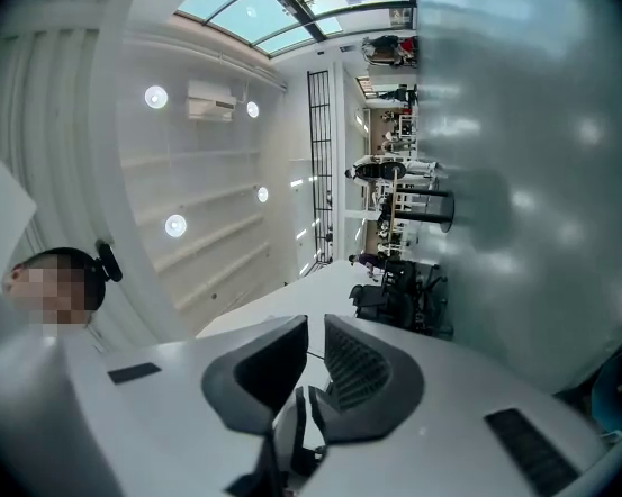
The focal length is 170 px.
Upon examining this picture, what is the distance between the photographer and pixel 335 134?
5.143m

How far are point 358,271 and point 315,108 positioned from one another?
5791 millimetres

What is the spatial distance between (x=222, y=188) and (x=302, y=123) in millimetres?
3867

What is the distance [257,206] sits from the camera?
7208mm

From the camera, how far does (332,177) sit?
6.018m

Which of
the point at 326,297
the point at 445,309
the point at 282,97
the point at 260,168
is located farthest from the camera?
the point at 260,168

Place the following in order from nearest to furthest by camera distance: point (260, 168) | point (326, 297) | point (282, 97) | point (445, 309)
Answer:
point (445, 309)
point (326, 297)
point (282, 97)
point (260, 168)

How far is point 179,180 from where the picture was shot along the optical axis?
3966 mm

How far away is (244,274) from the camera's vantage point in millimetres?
7024

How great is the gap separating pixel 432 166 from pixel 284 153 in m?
5.572

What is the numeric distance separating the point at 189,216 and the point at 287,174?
4.132 meters

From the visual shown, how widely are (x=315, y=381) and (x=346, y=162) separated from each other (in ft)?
20.463

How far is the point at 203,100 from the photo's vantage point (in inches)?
121.98

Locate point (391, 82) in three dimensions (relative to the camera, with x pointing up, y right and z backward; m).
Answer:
(5.805, 2.887, -4.023)

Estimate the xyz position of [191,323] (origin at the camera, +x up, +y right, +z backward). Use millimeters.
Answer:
(-2643, -4069, -4979)

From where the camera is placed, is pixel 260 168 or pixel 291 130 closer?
pixel 291 130

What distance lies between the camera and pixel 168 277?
429.8 cm

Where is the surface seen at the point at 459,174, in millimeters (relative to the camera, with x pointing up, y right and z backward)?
(873, 1846, -1572)

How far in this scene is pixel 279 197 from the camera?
7.273 metres

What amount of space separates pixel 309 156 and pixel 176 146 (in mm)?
4639

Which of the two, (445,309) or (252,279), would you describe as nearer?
(445,309)

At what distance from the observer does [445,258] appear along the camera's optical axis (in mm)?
1903

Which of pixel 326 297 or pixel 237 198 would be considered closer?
pixel 326 297
